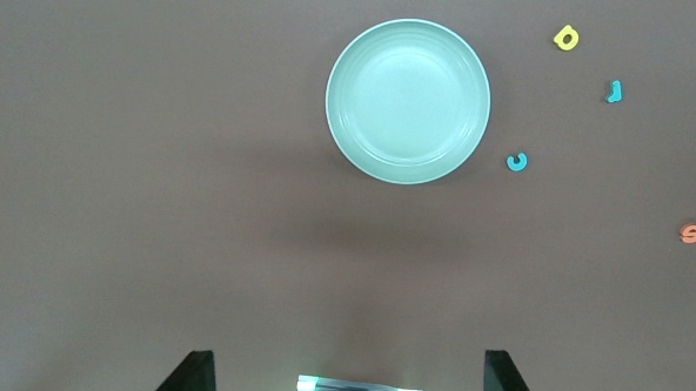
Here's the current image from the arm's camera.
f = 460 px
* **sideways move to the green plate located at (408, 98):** 4 cm to the right
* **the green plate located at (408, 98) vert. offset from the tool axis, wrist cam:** 14 cm up
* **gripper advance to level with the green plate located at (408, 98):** 41 cm
